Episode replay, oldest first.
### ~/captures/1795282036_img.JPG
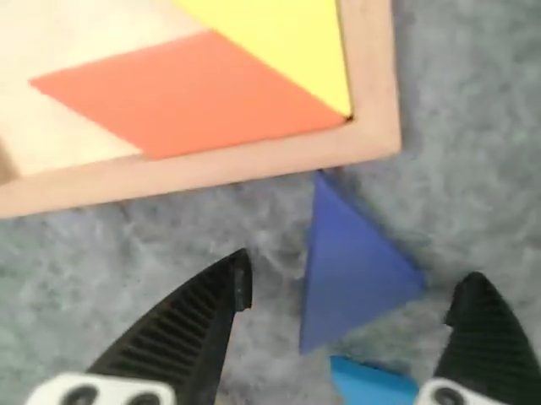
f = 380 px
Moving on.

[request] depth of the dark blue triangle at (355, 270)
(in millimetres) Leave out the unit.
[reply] 116
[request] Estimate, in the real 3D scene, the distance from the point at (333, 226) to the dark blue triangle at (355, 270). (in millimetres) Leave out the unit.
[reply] 17
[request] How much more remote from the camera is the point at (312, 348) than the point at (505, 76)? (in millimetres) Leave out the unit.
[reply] 47
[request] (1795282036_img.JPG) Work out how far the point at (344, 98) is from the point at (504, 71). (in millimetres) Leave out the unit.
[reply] 38
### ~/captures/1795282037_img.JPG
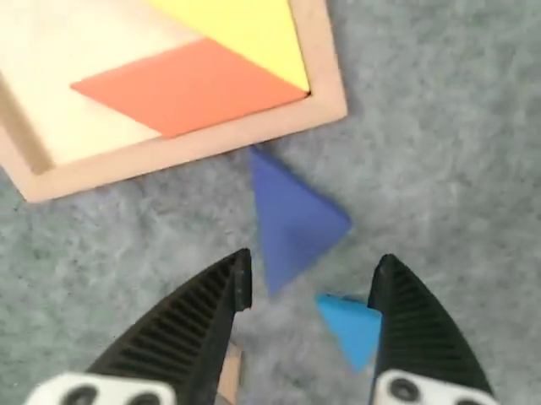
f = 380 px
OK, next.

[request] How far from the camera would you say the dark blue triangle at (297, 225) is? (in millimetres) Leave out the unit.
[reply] 154
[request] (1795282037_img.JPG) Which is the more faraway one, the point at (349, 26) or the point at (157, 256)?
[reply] point at (157, 256)
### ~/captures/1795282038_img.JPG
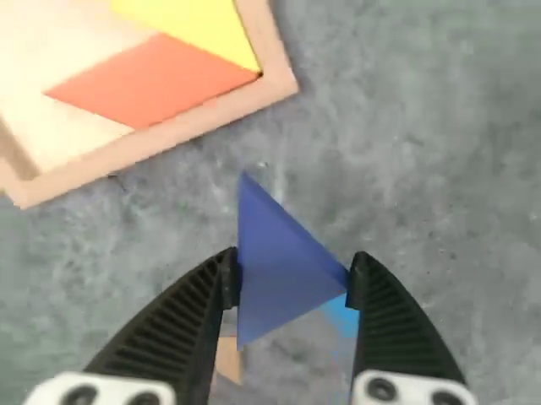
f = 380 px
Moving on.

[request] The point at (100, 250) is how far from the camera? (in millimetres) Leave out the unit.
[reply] 179
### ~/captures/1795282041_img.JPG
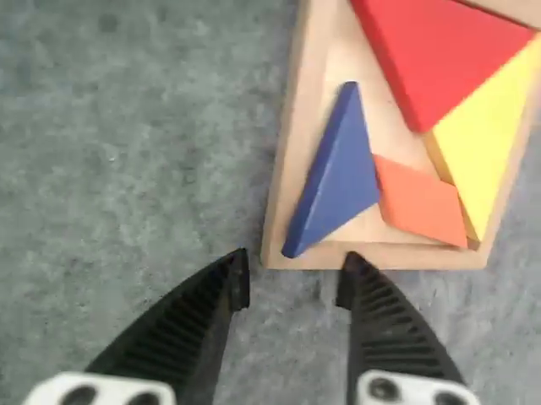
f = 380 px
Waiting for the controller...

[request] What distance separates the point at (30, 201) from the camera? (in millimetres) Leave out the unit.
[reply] 122
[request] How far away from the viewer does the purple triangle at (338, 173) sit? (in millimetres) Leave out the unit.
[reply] 148
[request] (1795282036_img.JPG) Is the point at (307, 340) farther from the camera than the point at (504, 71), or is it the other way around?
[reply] point at (307, 340)
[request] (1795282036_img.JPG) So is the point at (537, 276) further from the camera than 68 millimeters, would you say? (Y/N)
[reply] Y
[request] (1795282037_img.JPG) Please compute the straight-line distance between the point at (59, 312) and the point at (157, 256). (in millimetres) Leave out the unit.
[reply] 61
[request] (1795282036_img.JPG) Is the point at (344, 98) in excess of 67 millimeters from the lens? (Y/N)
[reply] Y
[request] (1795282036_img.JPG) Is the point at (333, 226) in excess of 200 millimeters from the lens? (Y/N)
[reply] N
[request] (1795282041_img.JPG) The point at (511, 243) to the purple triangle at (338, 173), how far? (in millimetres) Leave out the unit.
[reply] 138
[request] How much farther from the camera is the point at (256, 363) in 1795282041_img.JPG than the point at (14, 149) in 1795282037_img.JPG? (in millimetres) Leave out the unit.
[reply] 37
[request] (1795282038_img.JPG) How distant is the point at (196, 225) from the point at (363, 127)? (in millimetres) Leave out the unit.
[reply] 84
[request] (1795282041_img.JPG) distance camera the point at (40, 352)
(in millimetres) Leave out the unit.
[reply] 137
